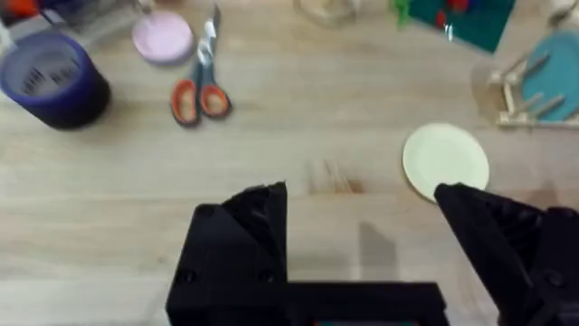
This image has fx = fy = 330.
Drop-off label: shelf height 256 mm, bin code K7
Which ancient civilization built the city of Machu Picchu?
The Inca built Machu Picchu.
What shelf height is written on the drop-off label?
The shelf height is 256 mm.
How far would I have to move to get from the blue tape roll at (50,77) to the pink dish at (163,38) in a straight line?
6.0 inches.
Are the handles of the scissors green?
No, the scissors' handles are orange-red and dark.
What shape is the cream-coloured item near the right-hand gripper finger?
It is round.
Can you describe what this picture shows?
A black gripper reaches over a pale wooden surface scattered with items, including scissors, a dark blue round object, small plates and a rack.
